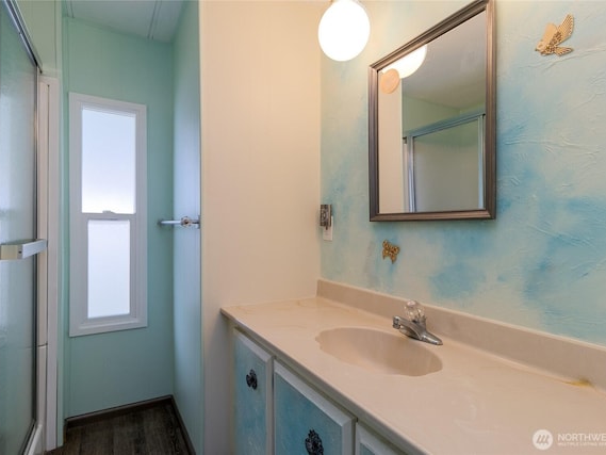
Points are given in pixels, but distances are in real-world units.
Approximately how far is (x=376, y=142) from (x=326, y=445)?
1.11m

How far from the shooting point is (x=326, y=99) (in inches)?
66.6

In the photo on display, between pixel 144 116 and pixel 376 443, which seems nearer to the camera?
pixel 376 443

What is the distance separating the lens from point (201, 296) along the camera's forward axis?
4.70ft

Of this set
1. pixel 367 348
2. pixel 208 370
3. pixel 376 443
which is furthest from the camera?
pixel 208 370

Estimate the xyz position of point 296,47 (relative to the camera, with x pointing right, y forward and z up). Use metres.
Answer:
(-0.04, 1.67, 0.94)

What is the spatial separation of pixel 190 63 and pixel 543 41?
1.50m

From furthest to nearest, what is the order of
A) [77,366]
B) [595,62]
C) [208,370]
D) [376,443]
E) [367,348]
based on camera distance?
[77,366] > [208,370] > [367,348] > [595,62] > [376,443]

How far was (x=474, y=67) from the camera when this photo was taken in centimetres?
105

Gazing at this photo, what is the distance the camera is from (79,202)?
1.90 m

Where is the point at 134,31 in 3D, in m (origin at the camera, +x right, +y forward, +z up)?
(-1.10, 2.03, 1.28)

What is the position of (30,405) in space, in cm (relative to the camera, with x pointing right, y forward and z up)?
(-125, 141, -82)

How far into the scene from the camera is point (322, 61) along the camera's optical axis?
5.66 ft

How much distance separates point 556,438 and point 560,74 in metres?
0.83

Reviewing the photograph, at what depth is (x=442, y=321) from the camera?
1104 mm

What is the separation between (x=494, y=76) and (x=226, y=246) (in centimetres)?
119

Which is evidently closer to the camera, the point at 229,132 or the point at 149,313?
the point at 229,132

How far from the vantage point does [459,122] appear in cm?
109

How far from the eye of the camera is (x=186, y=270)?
1723 millimetres

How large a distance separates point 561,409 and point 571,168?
1.82 feet

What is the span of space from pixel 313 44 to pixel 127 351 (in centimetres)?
218

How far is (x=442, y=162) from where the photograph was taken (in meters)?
1.17
